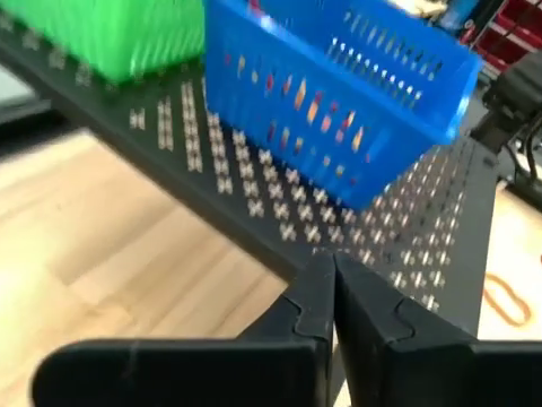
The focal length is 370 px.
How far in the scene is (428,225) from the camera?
183 millimetres

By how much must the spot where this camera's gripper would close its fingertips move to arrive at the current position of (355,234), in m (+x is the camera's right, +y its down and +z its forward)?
(0.018, -0.006, 0.050)

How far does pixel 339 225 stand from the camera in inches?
6.27

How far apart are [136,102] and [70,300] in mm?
142

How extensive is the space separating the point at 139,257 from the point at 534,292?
427mm

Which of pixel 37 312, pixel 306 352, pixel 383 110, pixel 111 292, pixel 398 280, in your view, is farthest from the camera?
pixel 111 292

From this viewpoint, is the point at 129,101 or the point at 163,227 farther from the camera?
the point at 163,227

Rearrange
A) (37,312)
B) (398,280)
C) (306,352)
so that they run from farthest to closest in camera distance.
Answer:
(37,312) > (398,280) > (306,352)

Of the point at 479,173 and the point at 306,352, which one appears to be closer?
the point at 306,352

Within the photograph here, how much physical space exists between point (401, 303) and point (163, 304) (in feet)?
0.706

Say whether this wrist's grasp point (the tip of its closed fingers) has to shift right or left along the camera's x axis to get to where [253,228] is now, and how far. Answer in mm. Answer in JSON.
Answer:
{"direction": "left", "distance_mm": 25}

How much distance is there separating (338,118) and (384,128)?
0.061 feet

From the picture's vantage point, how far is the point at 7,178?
28.1 cm

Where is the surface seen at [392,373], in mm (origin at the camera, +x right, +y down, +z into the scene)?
(19, 26, 55)

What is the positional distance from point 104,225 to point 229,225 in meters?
0.173

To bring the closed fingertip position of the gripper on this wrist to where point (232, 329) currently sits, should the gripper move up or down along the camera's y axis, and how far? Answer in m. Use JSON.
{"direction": "down", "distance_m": 0.068}

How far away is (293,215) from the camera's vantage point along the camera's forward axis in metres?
0.154

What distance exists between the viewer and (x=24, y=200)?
0.895 feet

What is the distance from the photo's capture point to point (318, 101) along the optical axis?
5.46 inches

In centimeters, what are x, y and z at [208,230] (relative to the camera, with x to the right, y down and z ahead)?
(-5.1, 2.2, 30.9)

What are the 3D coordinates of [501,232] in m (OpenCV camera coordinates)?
(0.308, 0.038, 0.462)

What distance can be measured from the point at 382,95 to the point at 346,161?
0.111ft

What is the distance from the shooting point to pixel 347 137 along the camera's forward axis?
143mm

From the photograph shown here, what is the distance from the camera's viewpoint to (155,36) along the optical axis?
16.3 cm

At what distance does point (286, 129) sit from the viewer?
0.521ft

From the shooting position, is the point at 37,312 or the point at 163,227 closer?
the point at 37,312

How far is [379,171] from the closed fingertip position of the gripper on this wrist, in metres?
0.055
